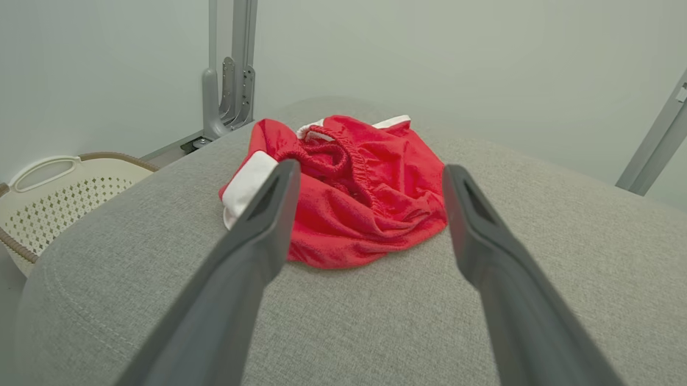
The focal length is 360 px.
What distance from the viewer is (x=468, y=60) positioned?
0.593 m

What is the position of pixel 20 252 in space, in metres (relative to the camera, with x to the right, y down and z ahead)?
(-0.416, 0.077, 0.475)

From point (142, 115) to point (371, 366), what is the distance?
2.362 feet

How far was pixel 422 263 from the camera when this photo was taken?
11.92 inches

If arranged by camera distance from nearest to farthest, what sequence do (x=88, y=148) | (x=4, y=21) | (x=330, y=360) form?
(x=330, y=360) → (x=4, y=21) → (x=88, y=148)

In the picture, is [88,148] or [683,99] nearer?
[683,99]

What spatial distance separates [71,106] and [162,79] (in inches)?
7.38

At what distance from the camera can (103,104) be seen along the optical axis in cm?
65.0

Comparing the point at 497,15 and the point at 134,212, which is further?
the point at 497,15

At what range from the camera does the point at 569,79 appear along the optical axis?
538 millimetres

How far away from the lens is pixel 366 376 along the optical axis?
23.0 cm

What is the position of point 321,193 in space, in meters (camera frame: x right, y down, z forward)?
(-0.016, 0.000, 0.261)

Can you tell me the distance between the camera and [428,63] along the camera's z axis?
0.627 m

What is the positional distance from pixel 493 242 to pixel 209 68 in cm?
89.8

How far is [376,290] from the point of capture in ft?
0.909

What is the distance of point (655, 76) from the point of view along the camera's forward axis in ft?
1.589

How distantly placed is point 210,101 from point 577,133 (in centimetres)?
79.7

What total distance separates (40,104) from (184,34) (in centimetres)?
30.7

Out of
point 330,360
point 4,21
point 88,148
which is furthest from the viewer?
point 88,148

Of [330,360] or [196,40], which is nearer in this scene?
[330,360]

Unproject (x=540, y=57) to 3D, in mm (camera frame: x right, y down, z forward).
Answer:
(313, -214, 541)

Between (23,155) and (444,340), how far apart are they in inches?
26.54

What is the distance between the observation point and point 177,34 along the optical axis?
0.728 meters
